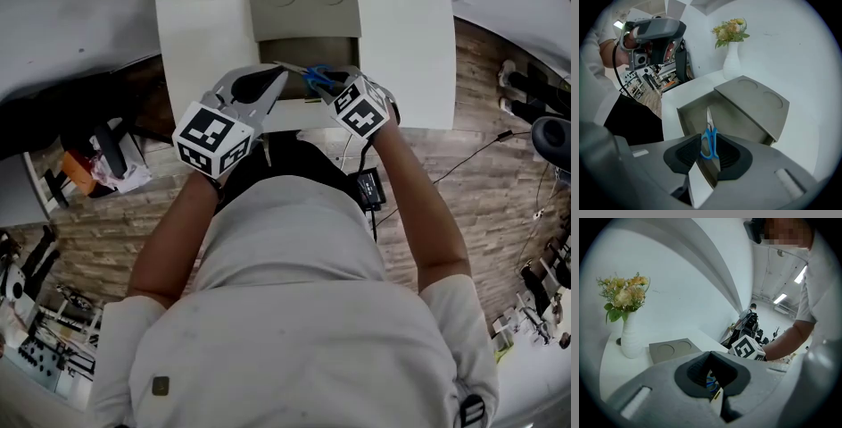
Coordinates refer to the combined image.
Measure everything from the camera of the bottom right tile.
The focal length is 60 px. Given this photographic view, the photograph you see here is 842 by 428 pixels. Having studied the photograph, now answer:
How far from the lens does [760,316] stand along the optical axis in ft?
11.221

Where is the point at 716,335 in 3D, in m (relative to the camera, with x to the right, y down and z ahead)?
(0.125, 0.302, 1.371)

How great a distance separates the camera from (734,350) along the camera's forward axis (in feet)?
0.607

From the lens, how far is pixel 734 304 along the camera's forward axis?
1553 mm

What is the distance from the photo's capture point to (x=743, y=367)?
0.054m

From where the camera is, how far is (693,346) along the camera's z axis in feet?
1.180

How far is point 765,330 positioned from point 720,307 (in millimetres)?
4099

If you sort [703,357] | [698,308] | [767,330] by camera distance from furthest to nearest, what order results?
[767,330] → [698,308] → [703,357]

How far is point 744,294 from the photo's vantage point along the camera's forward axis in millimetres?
1422

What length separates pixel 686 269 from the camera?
0.358 meters

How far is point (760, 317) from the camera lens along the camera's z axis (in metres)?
3.417

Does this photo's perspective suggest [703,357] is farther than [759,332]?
No

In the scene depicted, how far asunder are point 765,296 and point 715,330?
401.2 cm

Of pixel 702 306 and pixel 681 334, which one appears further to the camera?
pixel 702 306

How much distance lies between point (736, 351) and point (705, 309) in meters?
0.629

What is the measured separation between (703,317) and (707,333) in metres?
0.367

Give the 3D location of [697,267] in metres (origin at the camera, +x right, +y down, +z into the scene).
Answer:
(-0.104, -0.459, 0.415)
